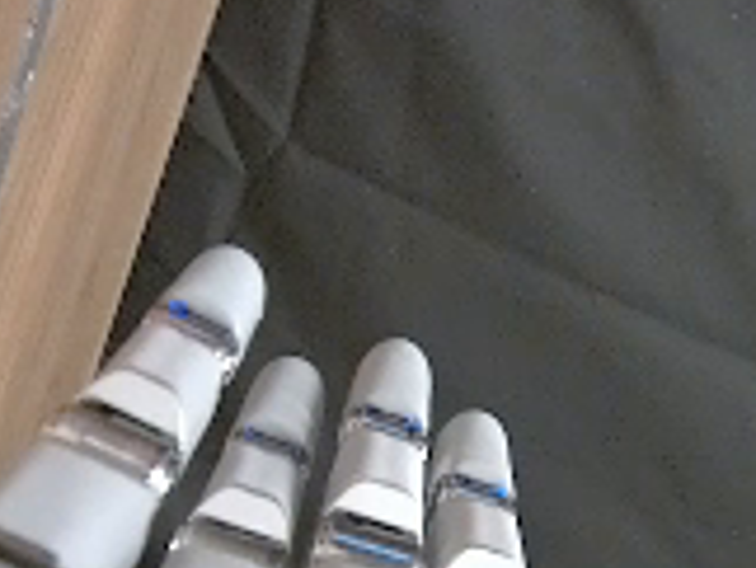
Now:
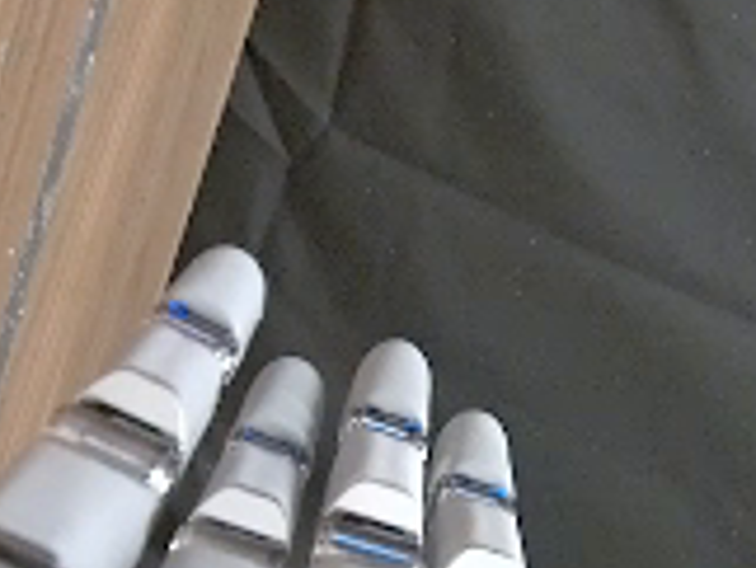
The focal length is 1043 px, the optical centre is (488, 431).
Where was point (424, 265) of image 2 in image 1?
[384, 282]
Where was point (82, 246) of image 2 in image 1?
[26, 261]
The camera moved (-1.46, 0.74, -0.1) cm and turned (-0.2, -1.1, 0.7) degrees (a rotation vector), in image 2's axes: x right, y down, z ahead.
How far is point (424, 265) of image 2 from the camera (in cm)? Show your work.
Same point in image 1: (384, 282)
Lens distortion: small, but non-square pixels can throw off triangulation
Depth: about 67.1 cm
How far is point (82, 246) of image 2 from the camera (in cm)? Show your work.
Same point in image 1: (26, 261)
Lens distortion: small, but non-square pixels can throw off triangulation
Depth: about 46.4 cm
